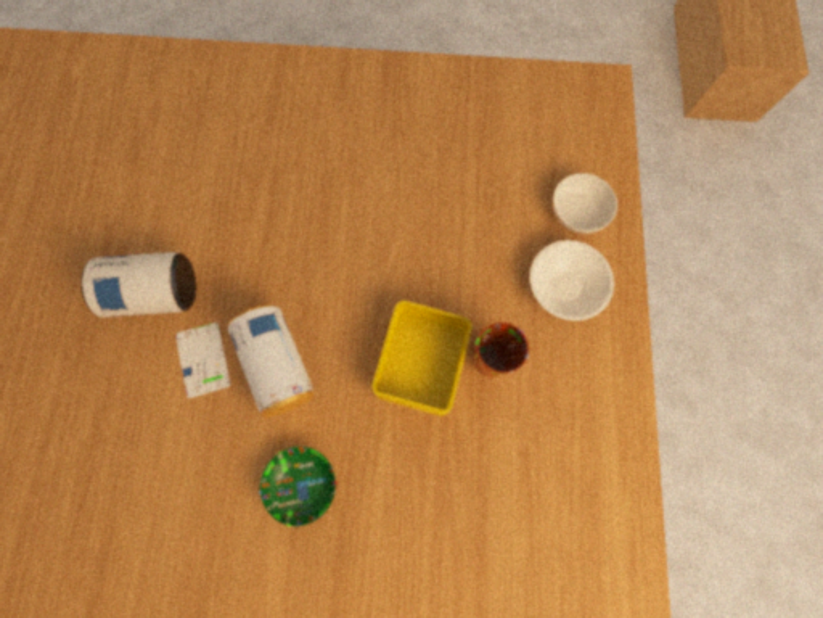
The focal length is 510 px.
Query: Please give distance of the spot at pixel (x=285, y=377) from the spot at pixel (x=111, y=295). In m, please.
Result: 0.230
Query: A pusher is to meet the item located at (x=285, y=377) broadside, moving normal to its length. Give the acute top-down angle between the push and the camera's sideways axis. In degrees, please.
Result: 29
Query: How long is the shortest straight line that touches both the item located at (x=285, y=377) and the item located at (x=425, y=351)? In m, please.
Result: 0.070
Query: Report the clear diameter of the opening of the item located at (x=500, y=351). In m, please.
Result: 0.056
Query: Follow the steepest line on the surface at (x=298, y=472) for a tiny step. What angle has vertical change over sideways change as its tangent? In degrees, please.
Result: 2
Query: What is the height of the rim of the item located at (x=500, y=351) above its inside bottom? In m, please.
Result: 0.084
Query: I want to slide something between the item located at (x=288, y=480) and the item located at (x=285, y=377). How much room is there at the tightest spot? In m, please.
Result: 0.042
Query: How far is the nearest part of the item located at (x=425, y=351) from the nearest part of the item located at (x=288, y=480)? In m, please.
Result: 0.092
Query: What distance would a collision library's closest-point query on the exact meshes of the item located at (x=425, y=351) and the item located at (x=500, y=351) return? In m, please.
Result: 0.010
